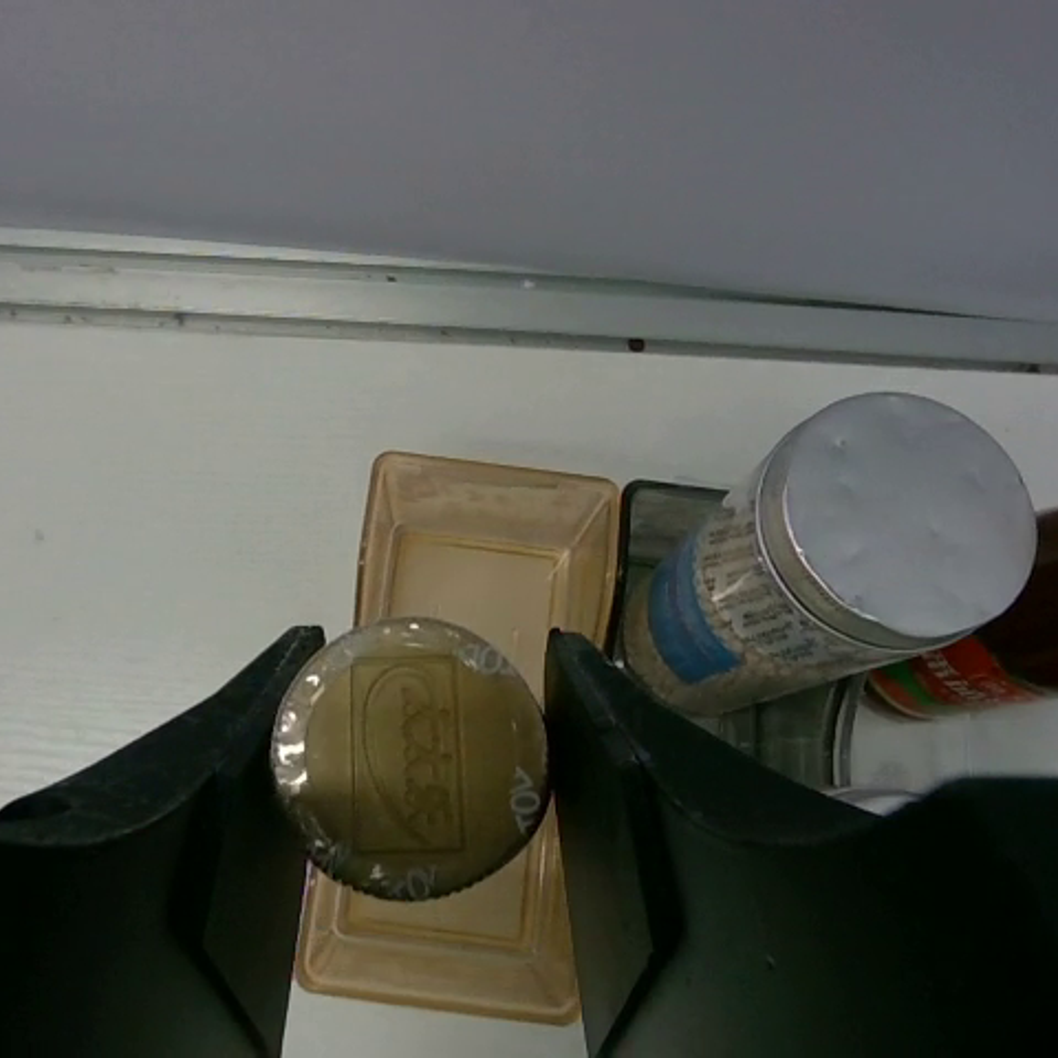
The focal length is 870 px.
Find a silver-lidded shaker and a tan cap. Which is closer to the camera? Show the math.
Silver-lidded shaker: at (893, 519), depth ≈ 18.5 cm
Tan cap: at (411, 757), depth ≈ 8.9 cm
Depths: 8.9 < 18.5
Closer: tan cap
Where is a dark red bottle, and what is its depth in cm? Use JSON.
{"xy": [1037, 640], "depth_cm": 22.7}
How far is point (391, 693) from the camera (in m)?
0.09
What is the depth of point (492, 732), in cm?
9.2
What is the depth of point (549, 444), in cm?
35.1
